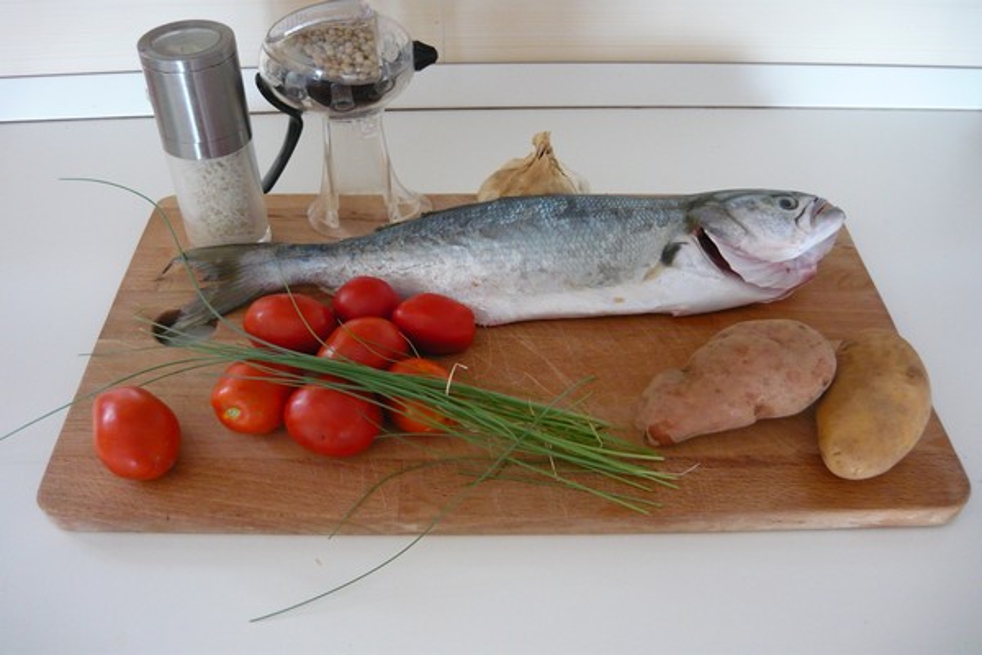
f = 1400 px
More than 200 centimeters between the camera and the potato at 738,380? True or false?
false
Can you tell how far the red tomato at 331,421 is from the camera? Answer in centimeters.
approx. 77.5 centimeters
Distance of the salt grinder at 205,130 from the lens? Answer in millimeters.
approx. 876 millimeters
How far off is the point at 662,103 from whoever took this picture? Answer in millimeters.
approx. 1162 millimeters
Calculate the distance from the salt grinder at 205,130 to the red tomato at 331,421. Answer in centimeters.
approx. 22.1 centimeters
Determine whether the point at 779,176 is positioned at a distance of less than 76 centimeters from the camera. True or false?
false
